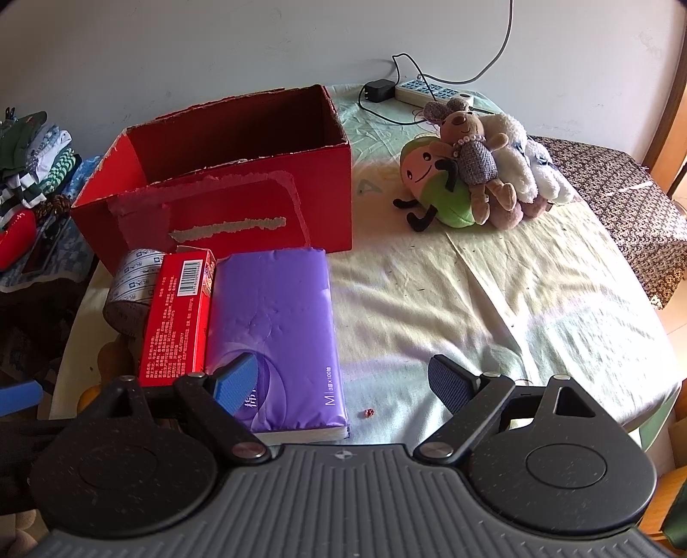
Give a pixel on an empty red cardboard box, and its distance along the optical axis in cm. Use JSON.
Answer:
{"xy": [223, 189], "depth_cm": 26.2}

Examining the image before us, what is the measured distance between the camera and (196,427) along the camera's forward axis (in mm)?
69

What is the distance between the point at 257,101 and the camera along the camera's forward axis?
0.369m

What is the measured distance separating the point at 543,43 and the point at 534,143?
55.3 cm

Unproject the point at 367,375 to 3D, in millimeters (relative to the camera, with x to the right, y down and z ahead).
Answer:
(19, 83, 267)

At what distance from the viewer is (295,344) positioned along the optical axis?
212mm

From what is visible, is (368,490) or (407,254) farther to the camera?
(407,254)

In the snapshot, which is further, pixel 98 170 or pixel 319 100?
pixel 319 100

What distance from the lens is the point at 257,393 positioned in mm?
189

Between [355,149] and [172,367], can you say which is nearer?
[172,367]

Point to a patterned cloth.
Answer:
(618, 206)

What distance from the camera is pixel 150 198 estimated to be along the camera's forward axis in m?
0.247

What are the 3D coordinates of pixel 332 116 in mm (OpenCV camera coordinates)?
(-14, -172, 306)

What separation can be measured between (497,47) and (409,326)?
0.783 metres

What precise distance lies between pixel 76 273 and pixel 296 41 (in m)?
0.651

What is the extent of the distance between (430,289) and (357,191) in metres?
0.180

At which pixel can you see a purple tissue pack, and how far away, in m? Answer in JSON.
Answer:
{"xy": [275, 326], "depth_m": 0.220}

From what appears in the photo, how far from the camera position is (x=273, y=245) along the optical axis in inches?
12.98

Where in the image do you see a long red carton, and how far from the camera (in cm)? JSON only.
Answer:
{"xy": [178, 309], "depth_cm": 21.5}

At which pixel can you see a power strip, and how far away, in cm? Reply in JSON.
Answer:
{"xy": [424, 94], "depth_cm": 58.5}

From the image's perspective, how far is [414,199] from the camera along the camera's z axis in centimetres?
41.2

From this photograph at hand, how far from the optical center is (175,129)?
36.6cm
